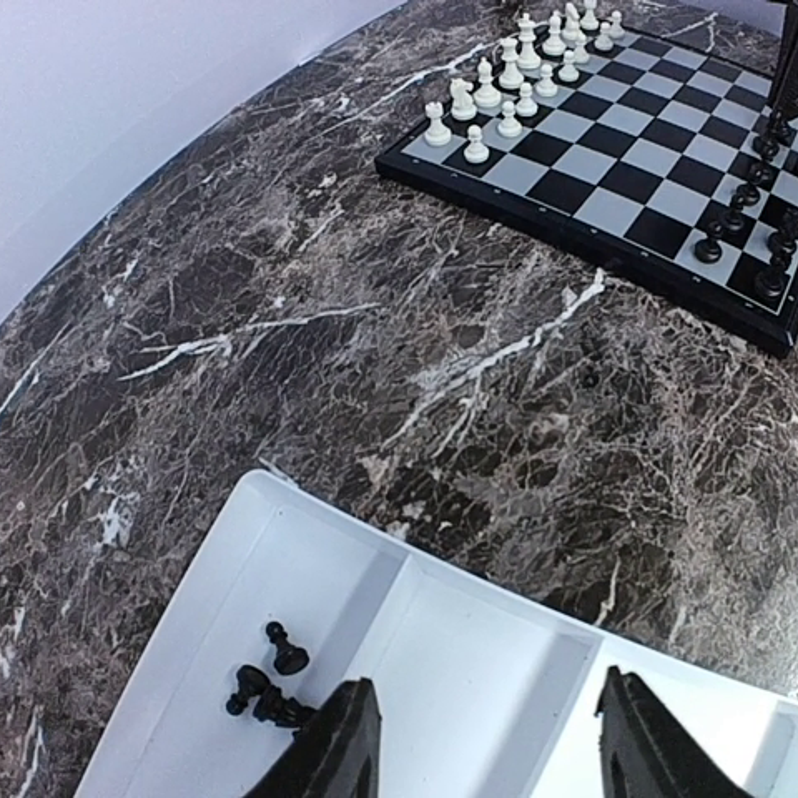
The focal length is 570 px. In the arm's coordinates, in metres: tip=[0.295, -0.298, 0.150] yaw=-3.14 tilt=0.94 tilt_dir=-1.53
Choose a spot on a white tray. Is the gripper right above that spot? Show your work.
White tray: at (487, 680)
Spot straight below the gripper: (508, 701)
Error right in the image ≈ -0.008 m
Error up in the image ≈ 0.009 m
Image right, in the arm's axes = (cos(yaw), sin(yaw)) = (cos(-3.14), sin(-3.14)) = (-1.000, -0.002)
Image up, in the arm's axes = (-sin(yaw), cos(yaw)) = (0.002, -1.000)
Move = error right × image right + error up × image up = -0.008 × (-1.000, -0.002) + 0.009 × (0.002, -1.000) = (0.008, -0.009) m
Target = tip + move = (0.295, -0.298) + (0.008, -0.009) = (0.303, -0.307) m
Distance to move = √(0.008² + (-0.009)²) = 0.012 m
Lined up (within 0.02 m)? 0.012 < 0.02, so yes
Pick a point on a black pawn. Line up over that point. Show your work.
Black pawn: at (293, 657)
Spot straight below the gripper: (508, 701)
Error right in the image ≈ -0.088 m
Error up in the image ≈ 0.015 m
Image right, in the arm's axes = (cos(yaw), sin(yaw)) = (cos(-3.14), sin(-3.14)) = (-1.000, -0.002)
Image up, in the arm's axes = (-sin(yaw), cos(yaw)) = (0.002, -1.000)
Move = error right × image right + error up × image up = -0.088 × (-1.000, -0.002) + 0.015 × (0.002, -1.000) = (0.088, -0.015) m
Target = tip + move = (0.295, -0.298) + (0.088, -0.015) = (0.383, -0.313) m
Distance to move = √(0.088² + (-0.015)²) = 0.089 m
Already lined up (within 0.02 m)? 0.089 ≥ 0.02, so no
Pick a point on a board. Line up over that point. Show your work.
Board: at (625, 162)
Spot straight below the gripper: (508, 701)
Error right in the image ≈ 0.086 m
Error up in the image ≈ 0.298 m
Image right, in the arm's axes = (cos(yaw), sin(yaw)) = (cos(-3.14), sin(-3.14)) = (-1.000, -0.002)
Image up, in the arm's axes = (-sin(yaw), cos(yaw)) = (0.002, -1.000)
Move = error right × image right + error up × image up = 0.086 × (-1.000, -0.002) + 0.298 × (0.002, -1.000) = (-0.085, -0.298) m
Target = tip + move = (0.295, -0.298) + (-0.085, -0.298) = (0.210, -0.596) m
Distance to move = √((-0.085)² + (-0.298)²) = 0.310 m
Already lined up (within 0.02 m)? 0.310 ≥ 0.02, so no
